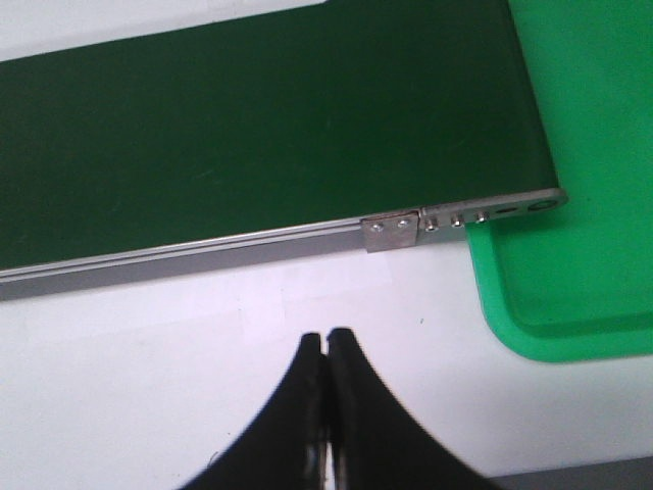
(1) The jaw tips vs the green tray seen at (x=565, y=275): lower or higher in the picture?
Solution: In the picture, the jaw tips appear lower than the green tray seen at (x=565, y=275).
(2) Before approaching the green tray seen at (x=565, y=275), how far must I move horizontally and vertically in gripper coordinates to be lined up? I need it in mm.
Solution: Move the gripper 153 millimetres right and 70 millimetres down.
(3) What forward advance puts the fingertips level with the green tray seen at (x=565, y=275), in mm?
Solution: Close to 201 millimetres.
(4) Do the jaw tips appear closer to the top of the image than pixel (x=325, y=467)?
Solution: Yes.
